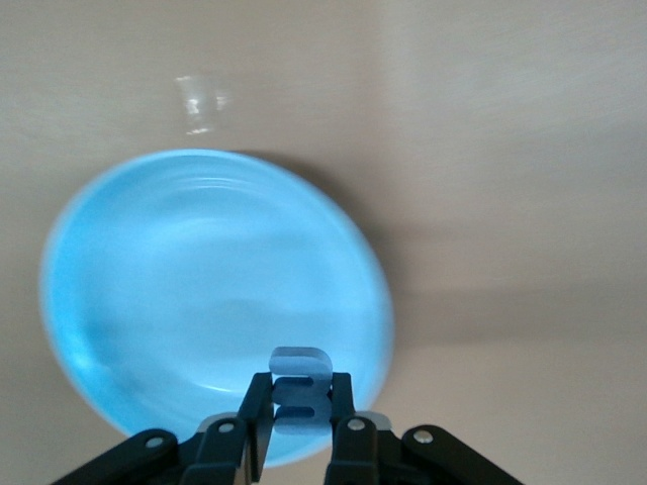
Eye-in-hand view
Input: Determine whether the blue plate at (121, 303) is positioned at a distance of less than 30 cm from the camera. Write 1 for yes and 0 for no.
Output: 1
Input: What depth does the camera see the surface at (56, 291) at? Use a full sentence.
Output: The range from the camera to the surface at (56, 291) is 23 cm.
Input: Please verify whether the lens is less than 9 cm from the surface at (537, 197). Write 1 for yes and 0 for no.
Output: 0
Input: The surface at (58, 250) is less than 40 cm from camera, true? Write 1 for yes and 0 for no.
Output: 1
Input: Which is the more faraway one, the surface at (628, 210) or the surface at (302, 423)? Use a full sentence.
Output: Between the surface at (628, 210) and the surface at (302, 423), the object deeper in the scene is the surface at (628, 210).
